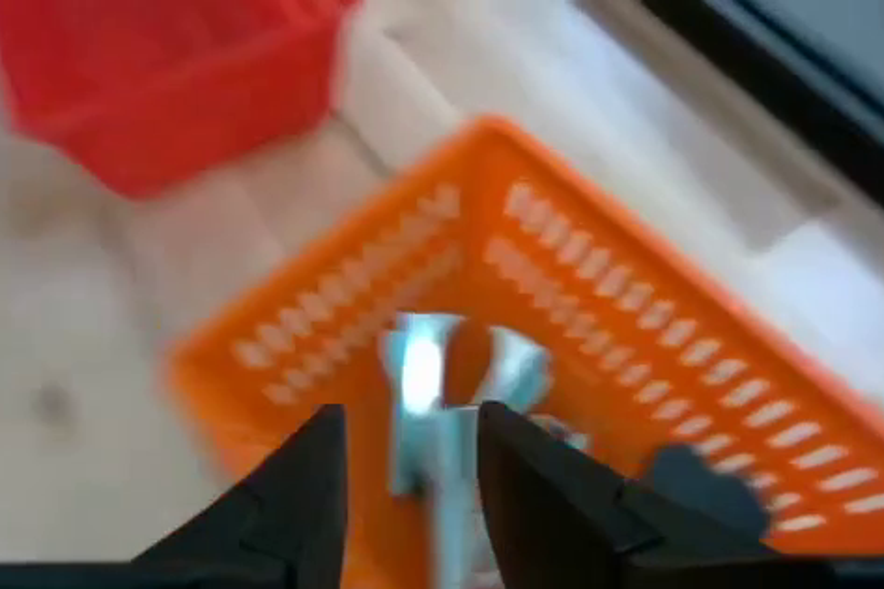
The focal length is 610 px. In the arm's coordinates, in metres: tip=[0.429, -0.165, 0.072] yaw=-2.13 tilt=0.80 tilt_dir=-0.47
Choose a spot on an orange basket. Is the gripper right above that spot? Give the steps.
Orange basket: at (651, 356)
Where the gripper would land: (428, 496)
Offset right in the image ≈ 0.065 m
Offset up in the image ≈ 0.038 m
Image right, in the arm's axes = (cos(yaw), sin(yaw)) = (cos(-2.13), sin(-2.13)) = (-0.531, -0.848)
Image up, in the arm's axes = (-sin(yaw), cos(yaw)) = (0.848, -0.531)
Move = offset right × image right + offset up × image up = 0.065 × (-0.531, -0.848) + 0.038 × (0.848, -0.531) = (-0.002, -0.075) m
Goal = tip + move = (0.429, -0.165) + (-0.002, -0.075) = (0.427, -0.240) m
Distance to move = √((-0.002)² + (-0.075)²) = 0.075 m
Lined up (within 0.02 m)? 0.075 ≥ 0.02, so no
